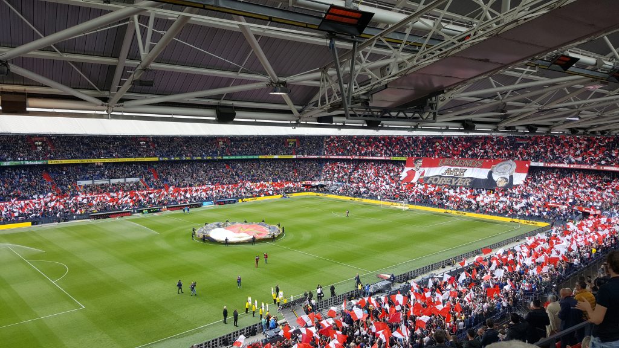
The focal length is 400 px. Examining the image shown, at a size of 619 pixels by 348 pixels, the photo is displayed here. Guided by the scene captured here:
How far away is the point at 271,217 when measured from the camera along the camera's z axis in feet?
153

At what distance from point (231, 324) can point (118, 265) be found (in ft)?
44.5

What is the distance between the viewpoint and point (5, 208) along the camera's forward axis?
145ft

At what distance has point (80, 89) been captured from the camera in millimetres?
15961

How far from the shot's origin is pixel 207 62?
1533 cm

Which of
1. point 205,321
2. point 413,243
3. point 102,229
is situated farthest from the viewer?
point 102,229

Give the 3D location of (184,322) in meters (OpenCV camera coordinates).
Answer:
(-6.16, 7.32, 19.45)

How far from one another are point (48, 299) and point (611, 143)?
54696 millimetres

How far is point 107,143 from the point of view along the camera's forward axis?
57.7 metres

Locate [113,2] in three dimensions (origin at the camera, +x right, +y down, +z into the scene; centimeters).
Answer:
(-461, -404, 934)

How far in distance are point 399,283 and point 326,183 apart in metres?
47.7

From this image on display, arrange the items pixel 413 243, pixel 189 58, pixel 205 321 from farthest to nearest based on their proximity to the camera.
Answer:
pixel 413 243 > pixel 205 321 > pixel 189 58

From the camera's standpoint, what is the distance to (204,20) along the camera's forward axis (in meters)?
10.8

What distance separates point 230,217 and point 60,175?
997 inches

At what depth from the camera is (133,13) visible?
952 centimetres

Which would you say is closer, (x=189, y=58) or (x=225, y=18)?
(x=225, y=18)

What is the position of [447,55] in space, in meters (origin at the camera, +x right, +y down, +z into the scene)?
(3.65, -3.14, 10.52)

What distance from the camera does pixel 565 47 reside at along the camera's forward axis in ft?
33.7

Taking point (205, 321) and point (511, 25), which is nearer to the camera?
point (511, 25)

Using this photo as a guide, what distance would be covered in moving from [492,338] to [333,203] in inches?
1947

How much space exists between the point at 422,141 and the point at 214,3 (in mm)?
59773

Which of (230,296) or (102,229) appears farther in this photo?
(102,229)

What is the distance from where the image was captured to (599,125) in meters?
30.7
